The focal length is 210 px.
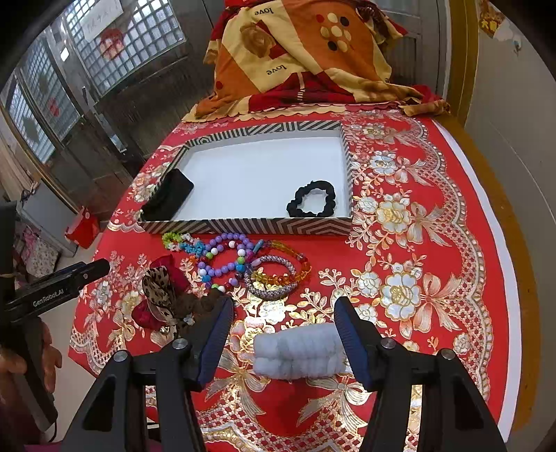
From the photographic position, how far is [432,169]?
0.279m

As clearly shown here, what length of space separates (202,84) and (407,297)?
0.980 m

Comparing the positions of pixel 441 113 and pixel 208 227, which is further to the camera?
pixel 441 113

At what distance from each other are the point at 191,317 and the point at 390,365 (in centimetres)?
21.9

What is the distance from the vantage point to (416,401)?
14.0 centimetres

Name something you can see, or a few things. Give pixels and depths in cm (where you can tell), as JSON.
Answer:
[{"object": "folded orange quilt", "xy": [306, 56]}, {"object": "red velvet bow clip", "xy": [166, 274], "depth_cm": 23.4}, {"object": "black scrunchie", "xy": [311, 199], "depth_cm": 29.1}, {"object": "black pouch", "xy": [170, 198], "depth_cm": 32.0}, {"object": "pale blue fluffy hair band", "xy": [298, 349]}, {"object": "striped box", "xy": [243, 226], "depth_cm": 26.3}]

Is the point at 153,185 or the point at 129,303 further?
the point at 153,185

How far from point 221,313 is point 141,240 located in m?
0.319

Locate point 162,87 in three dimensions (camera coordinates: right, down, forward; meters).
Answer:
(-0.533, -0.720, 0.654)

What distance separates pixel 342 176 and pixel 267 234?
143mm

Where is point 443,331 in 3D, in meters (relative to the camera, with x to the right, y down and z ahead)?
(0.178, 0.092, 0.169)

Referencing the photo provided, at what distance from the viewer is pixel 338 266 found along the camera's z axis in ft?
0.778

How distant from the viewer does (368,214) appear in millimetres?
263

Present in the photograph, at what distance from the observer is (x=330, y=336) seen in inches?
6.43

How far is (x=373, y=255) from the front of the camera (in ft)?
0.769

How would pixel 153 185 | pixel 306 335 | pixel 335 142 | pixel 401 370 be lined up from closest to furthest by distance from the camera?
1. pixel 401 370
2. pixel 306 335
3. pixel 335 142
4. pixel 153 185

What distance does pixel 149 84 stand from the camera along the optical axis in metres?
0.631

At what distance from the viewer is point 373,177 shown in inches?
11.61
